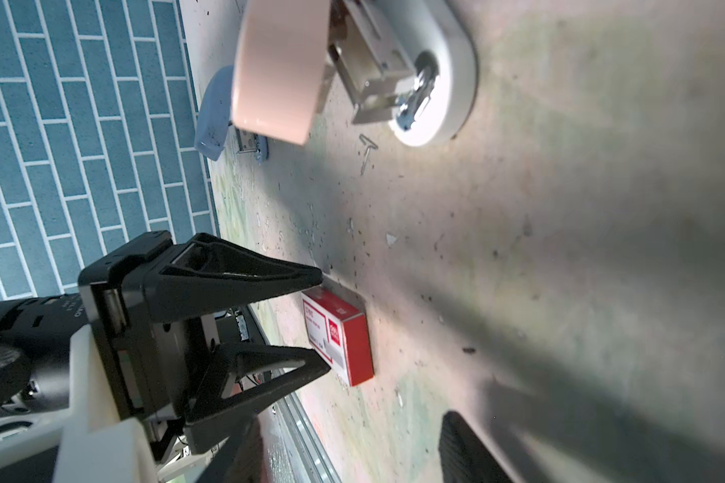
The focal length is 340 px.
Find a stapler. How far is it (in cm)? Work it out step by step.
Position in the image: (349, 12)
Opposite edges: (241, 28), (464, 32)
Size in pixels = √((464 − 241)² + (32 − 28)²) = 223 px
Physical size ≈ 4.9 cm
Distance from the camera = focal length × physical size ÷ size in pixels = 340 × 4.9 ÷ 223 = 7.5 cm
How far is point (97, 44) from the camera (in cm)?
60.1
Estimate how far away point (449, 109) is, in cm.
7.9
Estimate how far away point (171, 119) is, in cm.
67.6
